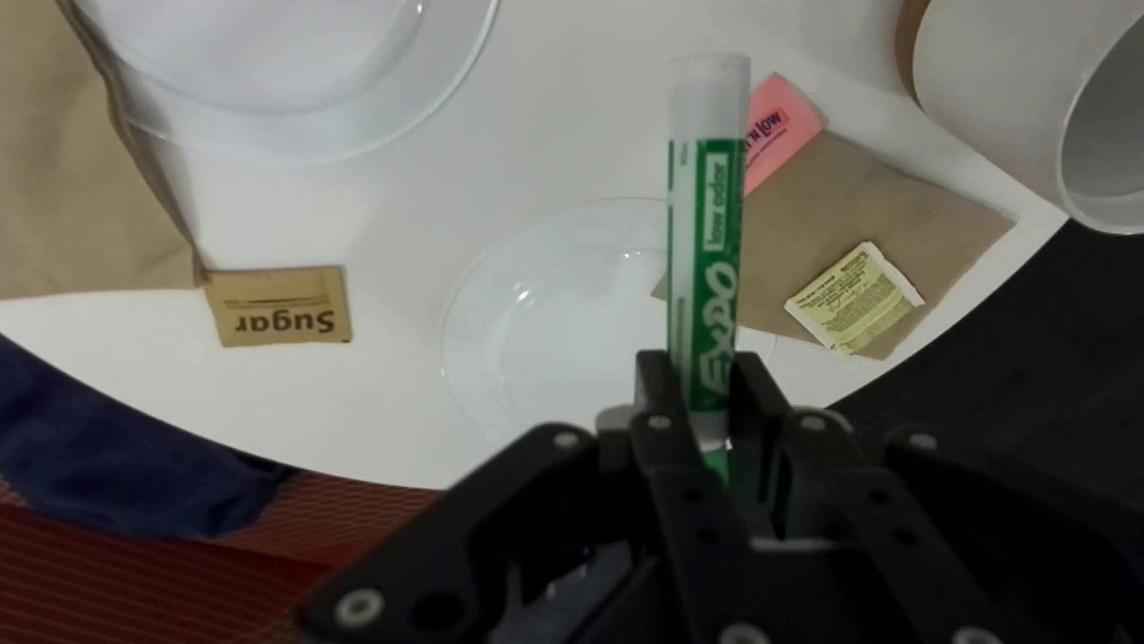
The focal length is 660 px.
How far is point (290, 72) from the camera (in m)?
0.257
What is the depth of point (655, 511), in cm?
9.5
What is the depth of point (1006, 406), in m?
1.636
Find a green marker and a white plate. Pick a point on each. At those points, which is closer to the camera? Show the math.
Green marker: pixel (709, 77), depth ≈ 13.3 cm
White plate: pixel (268, 79), depth ≈ 25.7 cm
Comparison: 13.3 < 25.7
Answer: green marker
